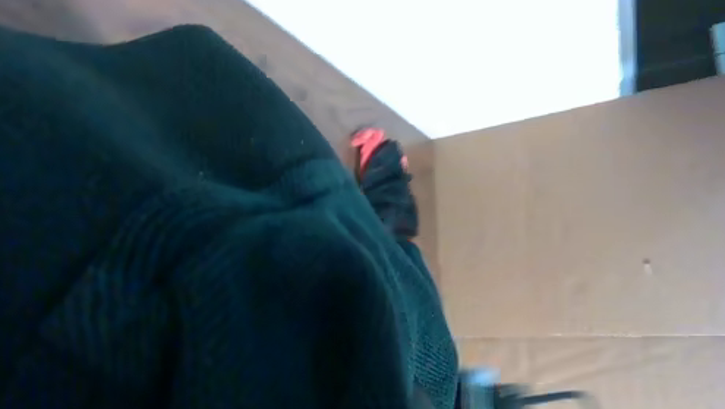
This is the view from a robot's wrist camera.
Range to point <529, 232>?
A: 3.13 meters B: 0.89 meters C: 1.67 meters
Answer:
B
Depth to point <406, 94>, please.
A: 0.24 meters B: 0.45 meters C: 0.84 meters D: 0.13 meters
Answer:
C
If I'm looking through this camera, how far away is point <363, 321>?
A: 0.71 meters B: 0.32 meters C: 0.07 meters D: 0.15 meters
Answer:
C
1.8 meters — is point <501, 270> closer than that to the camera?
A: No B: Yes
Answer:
B
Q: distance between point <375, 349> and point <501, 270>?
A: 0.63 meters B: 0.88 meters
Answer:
B
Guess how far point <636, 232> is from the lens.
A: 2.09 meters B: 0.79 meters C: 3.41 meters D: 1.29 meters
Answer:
B
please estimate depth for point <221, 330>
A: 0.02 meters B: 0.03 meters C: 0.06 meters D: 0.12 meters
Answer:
C
